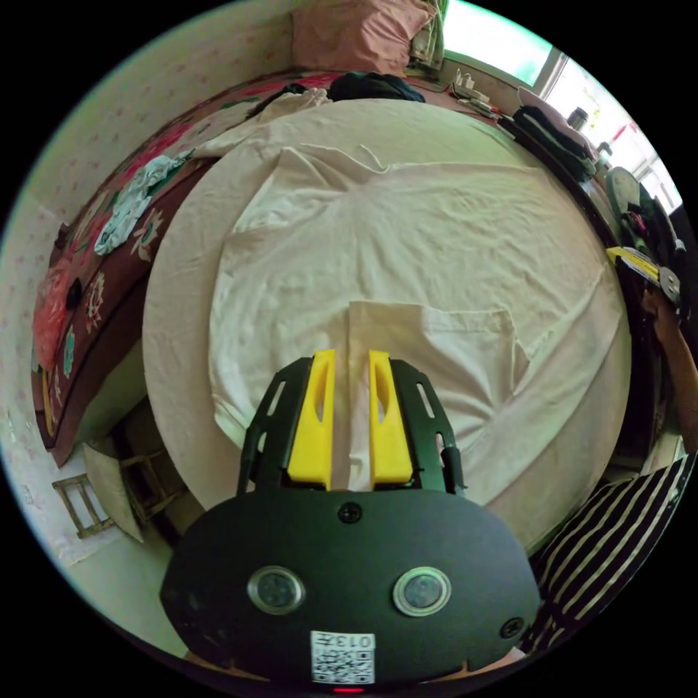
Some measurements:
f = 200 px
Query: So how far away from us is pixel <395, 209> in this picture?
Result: about 196 mm
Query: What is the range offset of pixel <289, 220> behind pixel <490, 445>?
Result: about 29 mm
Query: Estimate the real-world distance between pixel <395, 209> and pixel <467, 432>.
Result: about 245 mm
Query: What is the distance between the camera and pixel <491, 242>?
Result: about 195 mm
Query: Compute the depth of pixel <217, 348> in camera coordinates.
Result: about 171 mm
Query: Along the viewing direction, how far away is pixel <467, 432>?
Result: about 164 mm
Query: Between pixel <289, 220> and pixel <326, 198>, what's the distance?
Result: about 52 mm
